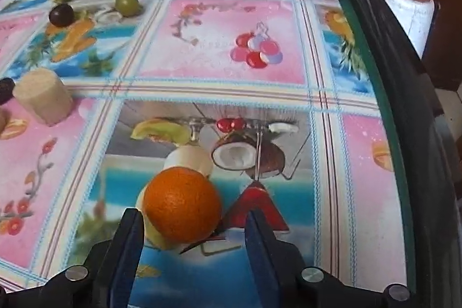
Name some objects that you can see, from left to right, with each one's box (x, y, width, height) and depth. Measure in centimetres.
beige cylindrical block: [13, 68, 60, 58]; 17.6 cm
dark purple fruit: [48, 2, 28, 25]; 27.7 cm
orange fruit: [143, 166, 79, 77]; 11.8 cm

